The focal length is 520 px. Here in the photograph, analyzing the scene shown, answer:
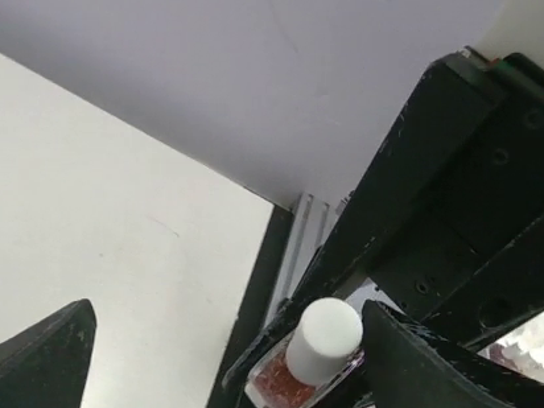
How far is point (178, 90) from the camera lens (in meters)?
0.755

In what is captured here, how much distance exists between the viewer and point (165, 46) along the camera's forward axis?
712 millimetres

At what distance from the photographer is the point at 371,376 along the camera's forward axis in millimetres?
139

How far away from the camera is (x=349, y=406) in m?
0.161

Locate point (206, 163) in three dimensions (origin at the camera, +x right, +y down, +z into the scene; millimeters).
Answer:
(-106, -65, 836)

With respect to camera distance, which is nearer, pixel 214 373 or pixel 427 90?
pixel 427 90

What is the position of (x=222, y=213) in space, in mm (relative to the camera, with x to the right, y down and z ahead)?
(-71, 14, 731)

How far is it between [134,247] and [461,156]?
1.710 ft

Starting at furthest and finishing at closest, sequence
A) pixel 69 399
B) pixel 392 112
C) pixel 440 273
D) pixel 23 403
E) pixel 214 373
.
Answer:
pixel 392 112, pixel 214 373, pixel 440 273, pixel 69 399, pixel 23 403

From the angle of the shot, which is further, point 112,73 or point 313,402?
point 112,73

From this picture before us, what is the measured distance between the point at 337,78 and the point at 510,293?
1.900 feet

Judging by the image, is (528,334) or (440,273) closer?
(440,273)

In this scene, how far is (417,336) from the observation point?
0.113 m

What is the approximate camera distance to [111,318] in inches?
21.98

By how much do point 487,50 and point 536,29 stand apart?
1.4 centimetres

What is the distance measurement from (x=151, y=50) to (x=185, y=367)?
0.428 metres

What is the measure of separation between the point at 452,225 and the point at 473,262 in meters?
0.014

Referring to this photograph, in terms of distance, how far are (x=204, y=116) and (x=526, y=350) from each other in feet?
1.927

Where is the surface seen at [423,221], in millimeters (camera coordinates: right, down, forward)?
(52, 6, 182)

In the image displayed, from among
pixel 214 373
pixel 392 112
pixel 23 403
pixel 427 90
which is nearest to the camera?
pixel 23 403

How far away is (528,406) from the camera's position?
2.97 inches

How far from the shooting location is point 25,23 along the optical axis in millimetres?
728

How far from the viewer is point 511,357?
77.3 cm
